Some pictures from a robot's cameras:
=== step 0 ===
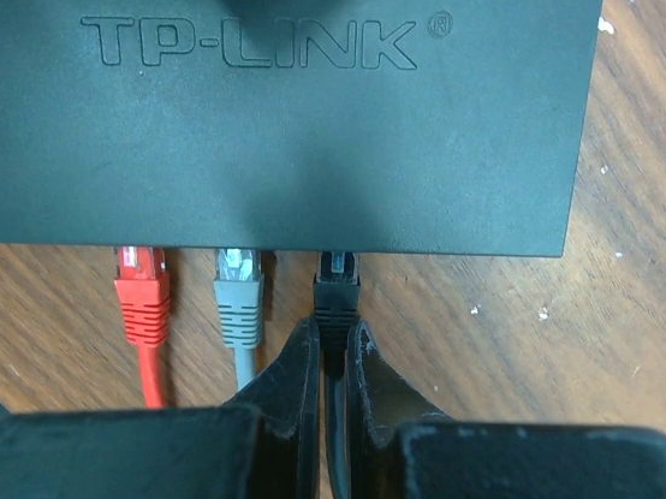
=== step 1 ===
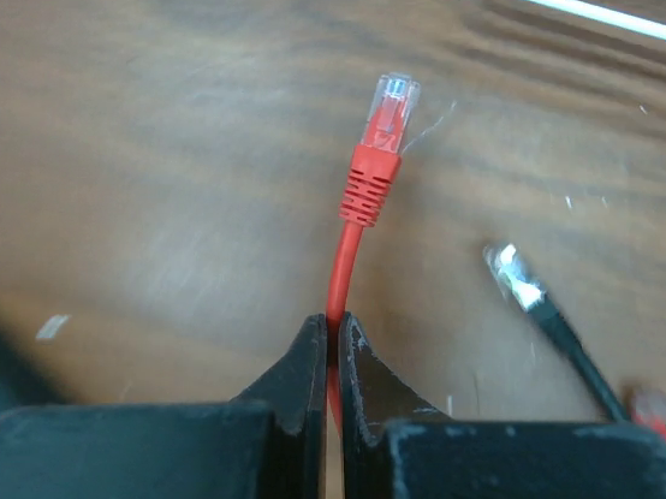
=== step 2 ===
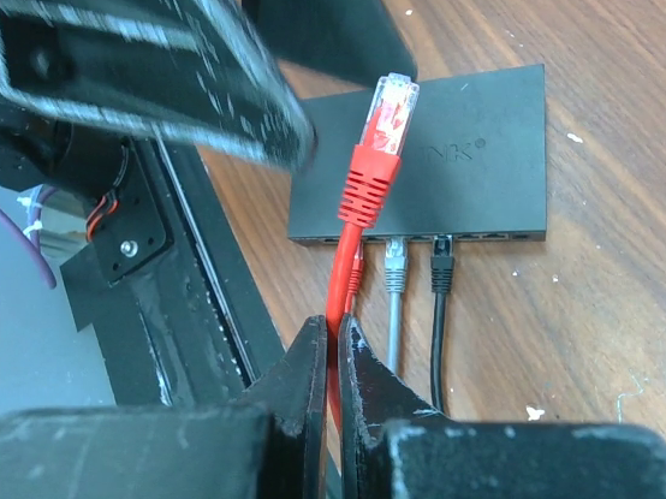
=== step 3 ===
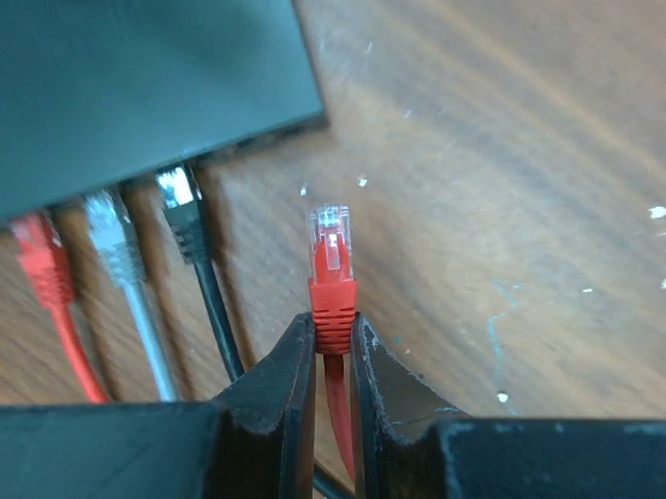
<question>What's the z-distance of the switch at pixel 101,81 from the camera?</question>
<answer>15.5 centimeters</answer>
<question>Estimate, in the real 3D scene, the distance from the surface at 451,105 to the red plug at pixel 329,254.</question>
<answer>7.7 centimeters</answer>
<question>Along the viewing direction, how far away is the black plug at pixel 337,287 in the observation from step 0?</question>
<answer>13.5 centimeters</answer>
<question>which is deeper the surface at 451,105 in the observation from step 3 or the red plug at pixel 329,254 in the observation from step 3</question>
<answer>the surface at 451,105 in the observation from step 3</answer>
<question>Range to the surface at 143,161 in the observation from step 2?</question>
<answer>40.3 centimeters</answer>
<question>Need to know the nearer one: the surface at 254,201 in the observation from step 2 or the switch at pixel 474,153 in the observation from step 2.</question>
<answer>the switch at pixel 474,153 in the observation from step 2</answer>
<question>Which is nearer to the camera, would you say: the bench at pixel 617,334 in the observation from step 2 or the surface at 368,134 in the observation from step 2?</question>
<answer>the surface at 368,134 in the observation from step 2</answer>
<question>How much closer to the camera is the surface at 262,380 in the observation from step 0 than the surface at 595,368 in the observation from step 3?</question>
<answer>7.8 centimeters</answer>
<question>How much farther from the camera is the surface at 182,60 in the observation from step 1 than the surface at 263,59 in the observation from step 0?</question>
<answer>6.7 centimeters</answer>
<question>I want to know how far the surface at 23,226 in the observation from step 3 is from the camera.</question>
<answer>17.3 centimeters</answer>
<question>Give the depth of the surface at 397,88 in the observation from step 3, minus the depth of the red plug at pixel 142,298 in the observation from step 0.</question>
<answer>3.2 centimeters</answer>
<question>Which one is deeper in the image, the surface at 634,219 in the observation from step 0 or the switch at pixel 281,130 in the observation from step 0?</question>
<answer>the surface at 634,219 in the observation from step 0</answer>
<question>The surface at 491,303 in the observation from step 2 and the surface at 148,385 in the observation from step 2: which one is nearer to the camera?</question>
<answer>the surface at 491,303 in the observation from step 2</answer>
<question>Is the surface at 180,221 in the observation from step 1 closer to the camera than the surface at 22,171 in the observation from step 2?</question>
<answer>yes</answer>
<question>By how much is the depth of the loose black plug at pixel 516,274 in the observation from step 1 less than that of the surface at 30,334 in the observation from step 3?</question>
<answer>3.1 centimeters</answer>
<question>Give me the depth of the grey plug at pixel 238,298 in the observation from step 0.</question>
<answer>13.5 centimeters</answer>
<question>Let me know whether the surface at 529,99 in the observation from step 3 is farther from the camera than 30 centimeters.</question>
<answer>no</answer>
